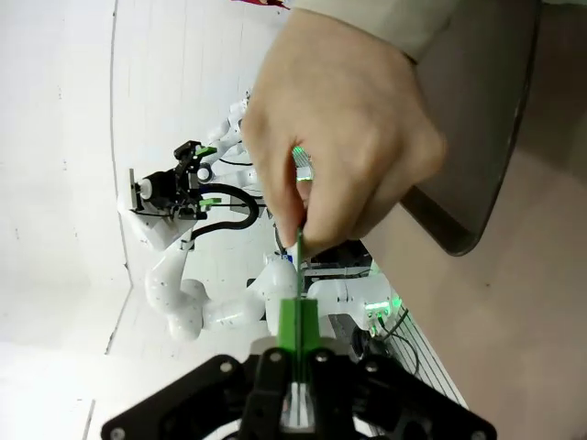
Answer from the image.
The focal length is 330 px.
farther from camera: pixel <49, 201> than pixel <64, 105>? Answer in JSON. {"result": true}
Nearer to camera: pixel <492, 299>, or pixel <188, 39>? Answer in JSON. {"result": "pixel <492, 299>"}
Is the camera more than 4.2 feet away from pixel <216, 60>? Answer in JSON. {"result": true}
I want the depth gap: how far behind pixel <172, 301> is pixel <222, 268>? Report lengths in feet. No need to be exact. Answer in JSON. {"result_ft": 9}
